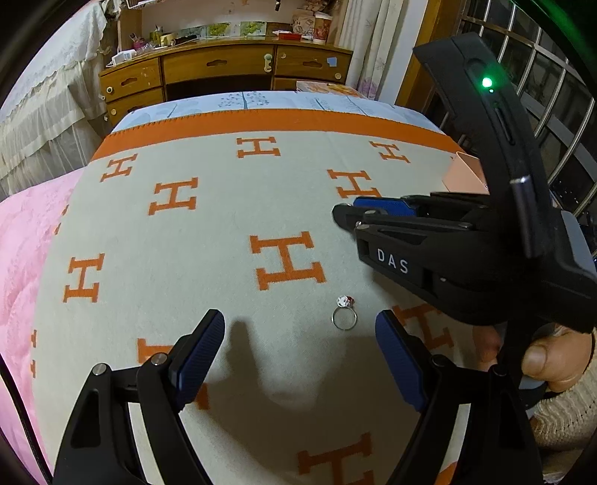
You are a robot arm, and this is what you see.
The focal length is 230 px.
Question: Seen from the camera, which is farther off, the point at (208, 270) or the point at (159, 125)?
Answer: point at (159, 125)

Question: What distance is the point at (271, 70) from the camera at (inches)?
Answer: 30.2

Question: Distance between the point at (349, 374) and the point at (271, 70) please
Answer in inches.
Answer: 42.9

Question: How far away from the viewer does the point at (310, 277) sit (inches)?
Answer: 6.2

Question: Give me the depth of the point at (243, 239). Answer in inches.
Answer: 6.6

Question: Depth order question: does the point at (349, 374) come after the point at (354, 252) going away from the camera? (Y/N)
Answer: N

Question: Tell me how far it is between the point at (243, 239) and the point at (208, 270). Answer in inches.
Answer: 1.4

Question: How far is it from the point at (159, 125) over to the point at (354, 252) (inches)?
Answer: 12.8

